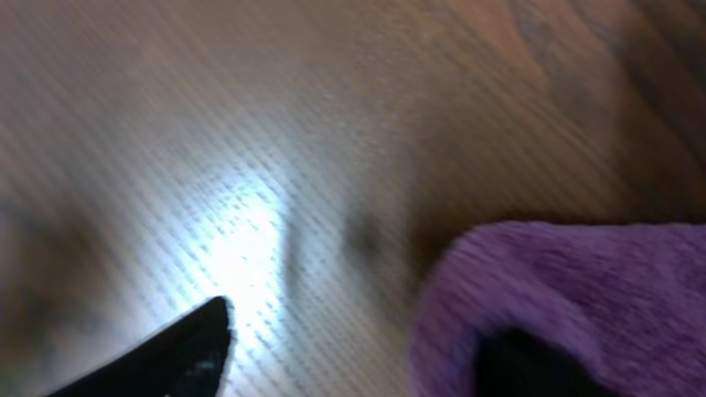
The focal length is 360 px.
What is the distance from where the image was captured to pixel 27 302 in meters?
0.167

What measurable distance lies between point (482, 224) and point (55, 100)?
18.4 cm

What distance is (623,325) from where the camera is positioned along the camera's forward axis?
115mm

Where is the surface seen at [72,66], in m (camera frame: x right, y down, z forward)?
(-0.118, -0.055, 0.150)

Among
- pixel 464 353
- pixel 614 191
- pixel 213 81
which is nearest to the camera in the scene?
pixel 464 353

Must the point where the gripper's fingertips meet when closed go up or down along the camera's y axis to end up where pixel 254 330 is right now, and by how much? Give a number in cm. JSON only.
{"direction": "down", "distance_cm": 2.0}

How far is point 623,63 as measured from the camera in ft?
0.374

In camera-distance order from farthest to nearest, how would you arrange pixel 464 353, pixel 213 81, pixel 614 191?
pixel 213 81, pixel 614 191, pixel 464 353

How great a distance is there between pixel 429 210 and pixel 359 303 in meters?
0.045

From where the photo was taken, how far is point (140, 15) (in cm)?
14.2

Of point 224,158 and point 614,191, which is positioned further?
point 224,158

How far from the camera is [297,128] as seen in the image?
0.136 meters

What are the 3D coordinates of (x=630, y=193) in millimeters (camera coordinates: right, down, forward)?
(93, -1, 117)

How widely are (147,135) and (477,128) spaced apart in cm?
13.0

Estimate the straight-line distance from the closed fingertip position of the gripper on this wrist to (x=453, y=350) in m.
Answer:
0.030

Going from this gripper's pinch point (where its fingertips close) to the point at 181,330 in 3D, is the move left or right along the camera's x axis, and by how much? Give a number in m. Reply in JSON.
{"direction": "left", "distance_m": 0.035}

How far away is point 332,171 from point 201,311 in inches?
2.73

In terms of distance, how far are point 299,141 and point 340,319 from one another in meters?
0.071

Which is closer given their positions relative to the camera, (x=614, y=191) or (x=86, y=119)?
(x=614, y=191)

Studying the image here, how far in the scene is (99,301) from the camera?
6.29 inches

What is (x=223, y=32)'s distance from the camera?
5.40 inches

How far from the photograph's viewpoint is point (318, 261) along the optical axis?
0.139 metres

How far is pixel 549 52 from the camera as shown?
0.118 m

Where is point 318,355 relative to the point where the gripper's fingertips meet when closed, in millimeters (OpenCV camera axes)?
(-12, 29, 48)

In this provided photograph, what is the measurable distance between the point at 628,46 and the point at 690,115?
0.029 m

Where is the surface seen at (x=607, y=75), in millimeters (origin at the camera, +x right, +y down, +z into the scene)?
(84, -40, 115)
